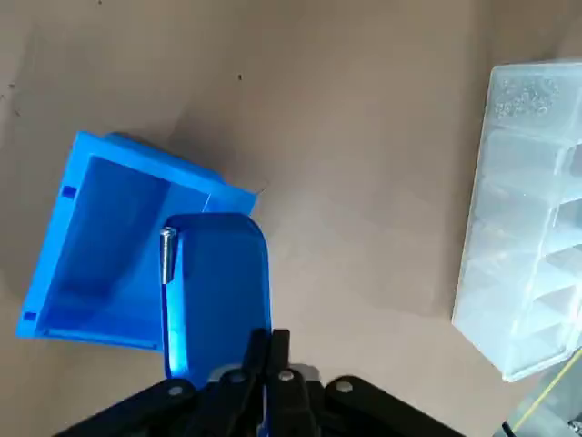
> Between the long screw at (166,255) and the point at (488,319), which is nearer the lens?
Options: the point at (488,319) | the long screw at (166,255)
the long screw at (166,255)
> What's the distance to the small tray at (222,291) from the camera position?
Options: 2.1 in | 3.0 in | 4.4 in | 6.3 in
6.3 in
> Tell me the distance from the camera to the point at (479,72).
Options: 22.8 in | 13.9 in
13.9 in
